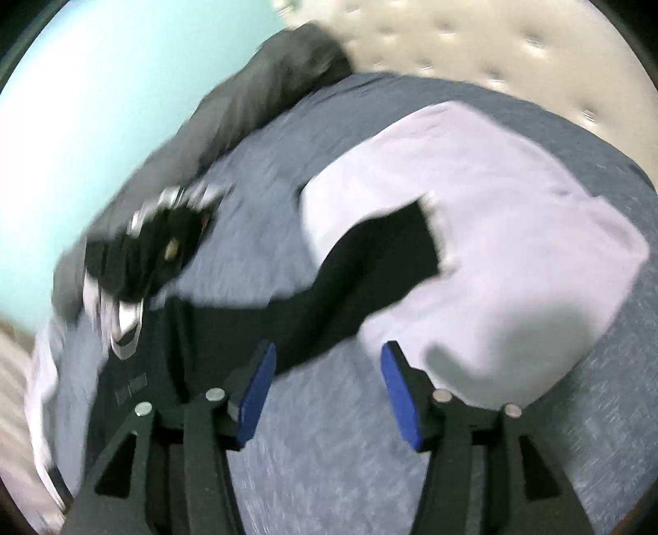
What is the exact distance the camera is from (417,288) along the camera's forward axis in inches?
7.61

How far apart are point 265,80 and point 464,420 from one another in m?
0.919

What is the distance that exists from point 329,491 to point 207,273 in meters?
0.401

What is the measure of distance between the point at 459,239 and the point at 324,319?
0.464 ft

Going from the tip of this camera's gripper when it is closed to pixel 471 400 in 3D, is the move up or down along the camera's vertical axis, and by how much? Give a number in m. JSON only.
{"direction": "down", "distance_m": 0.042}

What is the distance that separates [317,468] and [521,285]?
22.8cm

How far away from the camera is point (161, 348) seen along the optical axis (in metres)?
0.363

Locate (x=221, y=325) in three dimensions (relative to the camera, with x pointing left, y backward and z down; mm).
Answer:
(153, -336, 60)

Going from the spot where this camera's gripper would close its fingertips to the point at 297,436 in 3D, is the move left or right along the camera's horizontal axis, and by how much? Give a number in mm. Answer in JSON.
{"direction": "left", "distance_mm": 32}

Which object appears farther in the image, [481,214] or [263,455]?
[263,455]

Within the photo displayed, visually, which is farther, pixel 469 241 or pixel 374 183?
pixel 374 183

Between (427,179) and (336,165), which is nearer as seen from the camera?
(427,179)

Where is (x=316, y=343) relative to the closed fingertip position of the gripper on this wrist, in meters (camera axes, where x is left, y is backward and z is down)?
(0.013, -0.120, 0.024)

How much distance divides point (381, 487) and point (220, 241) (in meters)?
0.477

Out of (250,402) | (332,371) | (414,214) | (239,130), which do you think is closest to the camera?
(250,402)

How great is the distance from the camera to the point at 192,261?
1.577 ft

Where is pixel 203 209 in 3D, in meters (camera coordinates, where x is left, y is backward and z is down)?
(0.286, -0.513, -0.168)

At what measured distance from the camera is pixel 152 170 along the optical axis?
2.346 ft

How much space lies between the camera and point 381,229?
215 millimetres

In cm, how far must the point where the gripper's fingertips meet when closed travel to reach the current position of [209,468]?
9.0

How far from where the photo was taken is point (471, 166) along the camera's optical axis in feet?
0.648

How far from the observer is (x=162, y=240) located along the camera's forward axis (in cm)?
47.4

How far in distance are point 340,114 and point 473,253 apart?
531 mm

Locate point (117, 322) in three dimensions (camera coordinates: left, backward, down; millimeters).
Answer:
(546, -480, 102)

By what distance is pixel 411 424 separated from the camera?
0.233 feet

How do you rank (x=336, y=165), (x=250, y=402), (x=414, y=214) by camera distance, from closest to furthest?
1. (x=250, y=402)
2. (x=414, y=214)
3. (x=336, y=165)

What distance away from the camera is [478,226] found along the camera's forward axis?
0.175 m
